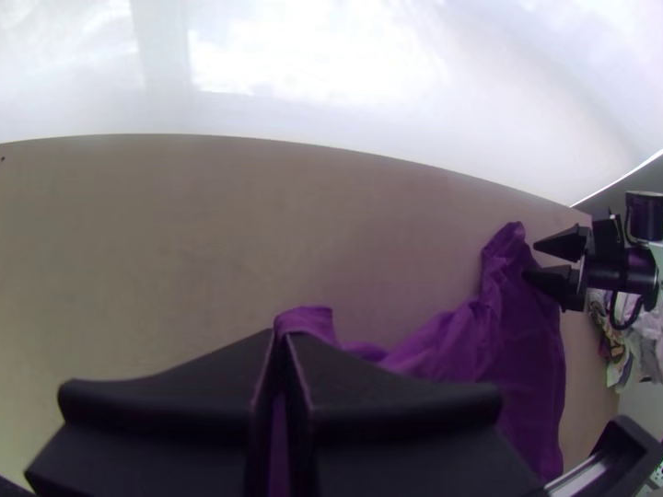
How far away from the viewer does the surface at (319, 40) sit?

About 44.0 cm

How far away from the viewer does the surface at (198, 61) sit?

About 43.7 cm

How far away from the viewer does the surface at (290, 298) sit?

About 29.6 cm

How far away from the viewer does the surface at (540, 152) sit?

About 70.3 cm

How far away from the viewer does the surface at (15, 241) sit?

About 21.3 cm

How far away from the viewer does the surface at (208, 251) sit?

About 28.3 cm

